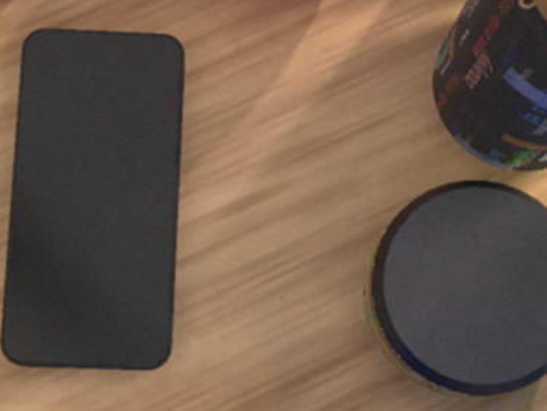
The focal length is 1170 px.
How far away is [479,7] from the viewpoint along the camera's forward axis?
0.412 metres

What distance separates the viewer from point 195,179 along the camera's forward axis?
49.2cm

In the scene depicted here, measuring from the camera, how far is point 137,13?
1.658 ft

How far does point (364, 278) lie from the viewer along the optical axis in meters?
0.480

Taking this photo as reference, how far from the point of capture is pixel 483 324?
0.451 m

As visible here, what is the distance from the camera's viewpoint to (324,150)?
498 mm

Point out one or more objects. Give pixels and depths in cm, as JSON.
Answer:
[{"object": "can", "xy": [475, 289], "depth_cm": 45.4}]

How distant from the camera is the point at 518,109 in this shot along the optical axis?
1.390 ft

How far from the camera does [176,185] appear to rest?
1.587 feet
